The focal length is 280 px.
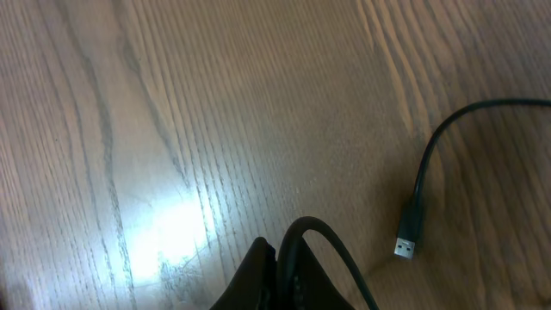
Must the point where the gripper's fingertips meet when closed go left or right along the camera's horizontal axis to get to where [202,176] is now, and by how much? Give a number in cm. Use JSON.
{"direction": "left", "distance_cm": 6.1}

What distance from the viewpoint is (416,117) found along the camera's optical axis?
21.8 cm

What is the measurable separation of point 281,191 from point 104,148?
0.160m

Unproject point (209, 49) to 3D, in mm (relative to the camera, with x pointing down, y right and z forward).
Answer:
(-92, -59, 242)

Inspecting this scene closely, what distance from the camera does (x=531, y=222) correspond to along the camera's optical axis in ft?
0.664

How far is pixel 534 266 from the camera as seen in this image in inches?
7.86

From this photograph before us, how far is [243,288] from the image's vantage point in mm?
62

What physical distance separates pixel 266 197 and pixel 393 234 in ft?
0.334

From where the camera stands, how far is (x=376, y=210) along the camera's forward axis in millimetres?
215

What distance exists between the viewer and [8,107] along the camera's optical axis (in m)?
0.259

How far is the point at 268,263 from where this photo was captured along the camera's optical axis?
0.252 feet

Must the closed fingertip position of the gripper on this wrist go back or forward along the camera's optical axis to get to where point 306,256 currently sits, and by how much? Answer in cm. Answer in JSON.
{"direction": "back", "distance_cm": 1.8}

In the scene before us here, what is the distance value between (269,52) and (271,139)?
0.244ft

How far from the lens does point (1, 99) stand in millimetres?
260

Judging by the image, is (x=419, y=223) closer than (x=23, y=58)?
Yes

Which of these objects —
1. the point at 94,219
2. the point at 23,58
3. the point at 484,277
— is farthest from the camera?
the point at 23,58

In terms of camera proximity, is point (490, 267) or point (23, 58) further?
point (23, 58)

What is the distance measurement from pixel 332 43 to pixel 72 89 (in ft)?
0.775

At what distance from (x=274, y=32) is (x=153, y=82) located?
0.114 m

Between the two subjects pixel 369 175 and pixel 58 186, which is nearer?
pixel 369 175

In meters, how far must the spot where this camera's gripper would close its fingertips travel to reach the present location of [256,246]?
0.014

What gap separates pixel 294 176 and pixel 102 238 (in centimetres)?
17.2

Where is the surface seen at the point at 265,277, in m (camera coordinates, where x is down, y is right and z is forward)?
(0.031, -0.003, 0.072)

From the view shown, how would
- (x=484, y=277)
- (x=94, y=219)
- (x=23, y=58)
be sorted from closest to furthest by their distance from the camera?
(x=484, y=277) < (x=94, y=219) < (x=23, y=58)

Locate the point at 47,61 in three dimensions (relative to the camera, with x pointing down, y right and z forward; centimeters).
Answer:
(-8.8, -21.5, 25.9)

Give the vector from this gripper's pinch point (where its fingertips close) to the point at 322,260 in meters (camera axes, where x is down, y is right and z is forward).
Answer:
(0.047, 0.036, 0.121)

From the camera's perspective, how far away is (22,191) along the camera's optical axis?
0.818ft
